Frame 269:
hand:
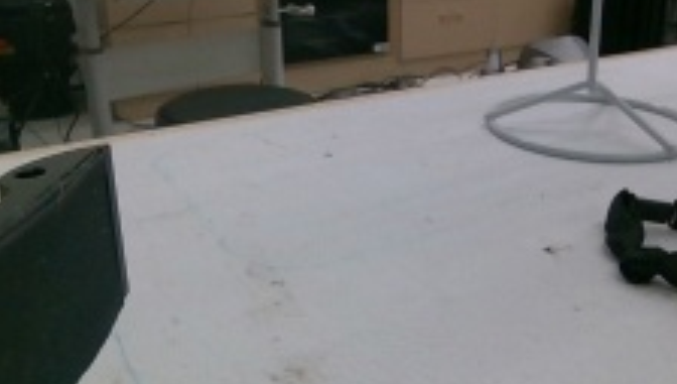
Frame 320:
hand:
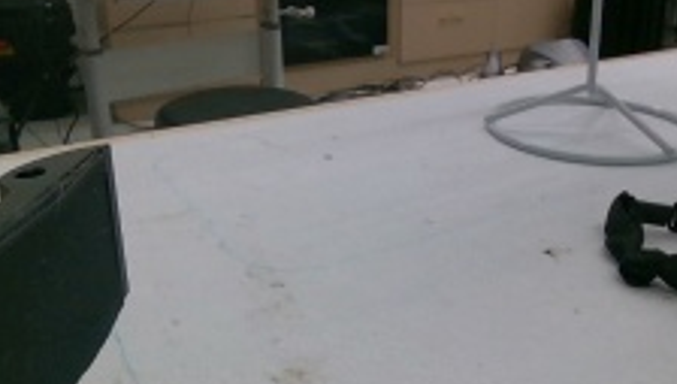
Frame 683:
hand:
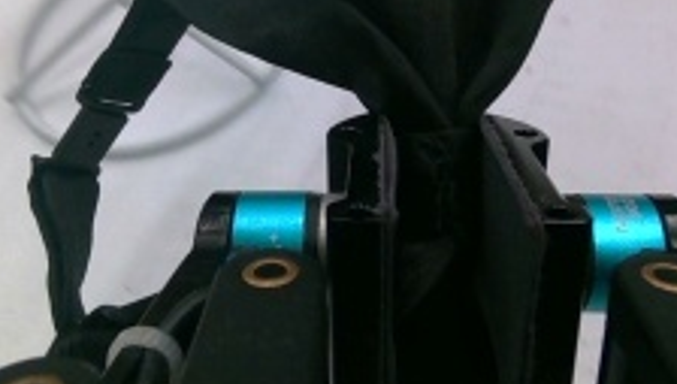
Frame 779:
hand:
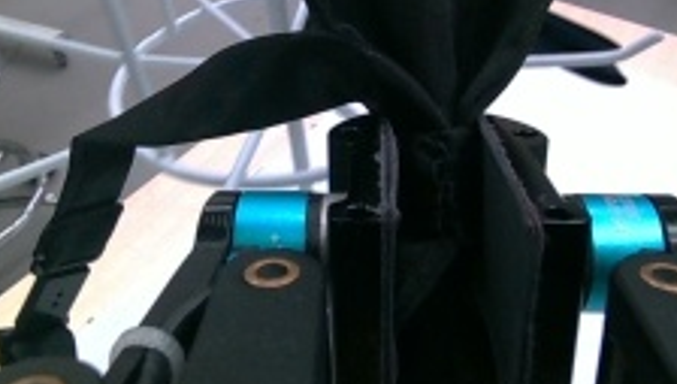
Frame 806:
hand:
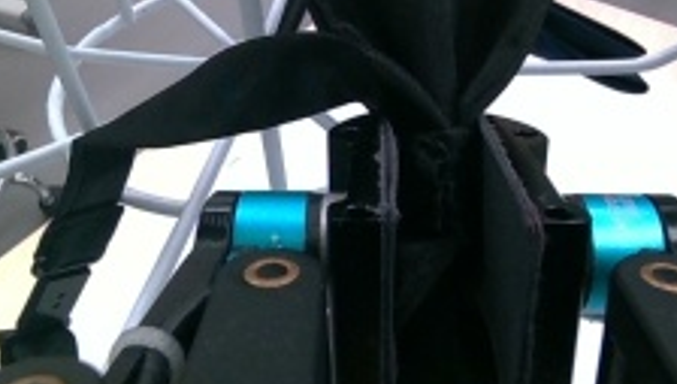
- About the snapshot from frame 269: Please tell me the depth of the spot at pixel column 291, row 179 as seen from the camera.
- 14.1 inches.
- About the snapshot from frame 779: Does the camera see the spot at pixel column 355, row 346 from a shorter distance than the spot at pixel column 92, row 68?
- Yes.
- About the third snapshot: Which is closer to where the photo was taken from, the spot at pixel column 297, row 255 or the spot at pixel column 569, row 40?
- The spot at pixel column 297, row 255.
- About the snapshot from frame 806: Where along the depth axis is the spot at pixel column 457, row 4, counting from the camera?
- 3.3 inches.
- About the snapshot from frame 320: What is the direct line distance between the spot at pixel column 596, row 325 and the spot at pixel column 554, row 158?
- 6.5 inches.
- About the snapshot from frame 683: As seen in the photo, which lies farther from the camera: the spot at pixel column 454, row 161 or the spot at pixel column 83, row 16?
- The spot at pixel column 83, row 16.
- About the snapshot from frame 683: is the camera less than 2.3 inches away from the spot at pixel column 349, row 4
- No.
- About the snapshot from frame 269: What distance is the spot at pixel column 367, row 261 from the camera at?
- 10.8 inches.
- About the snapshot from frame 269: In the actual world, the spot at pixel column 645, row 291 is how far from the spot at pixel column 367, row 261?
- 4.3 inches.
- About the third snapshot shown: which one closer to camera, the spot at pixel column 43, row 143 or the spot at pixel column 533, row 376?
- The spot at pixel column 533, row 376.
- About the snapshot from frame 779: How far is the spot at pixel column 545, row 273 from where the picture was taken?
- 2.9 inches.
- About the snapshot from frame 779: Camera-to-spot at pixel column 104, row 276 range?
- 16.0 inches.
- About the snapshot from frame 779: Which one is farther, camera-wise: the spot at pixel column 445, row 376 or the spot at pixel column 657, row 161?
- The spot at pixel column 657, row 161.
